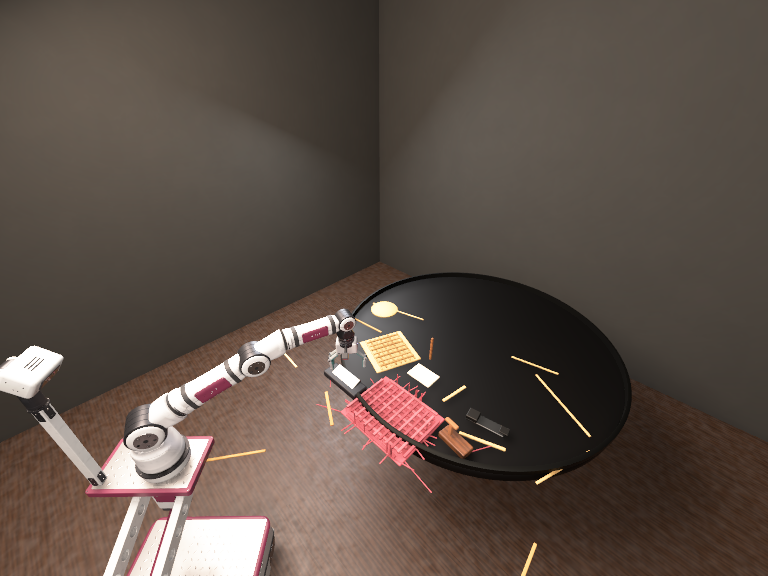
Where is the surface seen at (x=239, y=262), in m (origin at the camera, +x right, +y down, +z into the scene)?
(-1.200, -0.212, 2.867)

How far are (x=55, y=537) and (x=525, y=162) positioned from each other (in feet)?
11.665

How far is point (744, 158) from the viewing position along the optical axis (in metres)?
1.783

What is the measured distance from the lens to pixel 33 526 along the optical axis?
1.765 m

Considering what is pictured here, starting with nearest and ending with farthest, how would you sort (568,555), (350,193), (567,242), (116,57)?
(568,555)
(116,57)
(567,242)
(350,193)

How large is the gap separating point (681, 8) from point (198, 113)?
2771 mm

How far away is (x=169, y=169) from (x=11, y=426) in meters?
1.894

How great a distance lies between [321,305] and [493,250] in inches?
67.00

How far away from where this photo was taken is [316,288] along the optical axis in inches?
142.10

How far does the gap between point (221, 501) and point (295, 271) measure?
1.962 metres

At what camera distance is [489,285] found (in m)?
2.325

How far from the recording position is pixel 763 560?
5.421ft

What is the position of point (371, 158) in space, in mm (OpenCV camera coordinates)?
(-126, -1305, 3478)

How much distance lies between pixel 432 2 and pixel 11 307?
3.399m

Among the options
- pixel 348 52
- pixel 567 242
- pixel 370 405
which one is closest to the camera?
pixel 370 405

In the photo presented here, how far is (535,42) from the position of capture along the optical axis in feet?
7.300

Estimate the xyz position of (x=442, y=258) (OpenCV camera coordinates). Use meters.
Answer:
(0.590, -0.297, 3.481)

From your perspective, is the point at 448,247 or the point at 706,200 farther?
the point at 448,247

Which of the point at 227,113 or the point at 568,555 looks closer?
the point at 568,555

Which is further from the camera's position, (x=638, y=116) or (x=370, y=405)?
(x=638, y=116)

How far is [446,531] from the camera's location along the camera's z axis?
1.752m

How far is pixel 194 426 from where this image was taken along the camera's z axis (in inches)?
88.97

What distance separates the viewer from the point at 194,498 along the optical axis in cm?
188.2
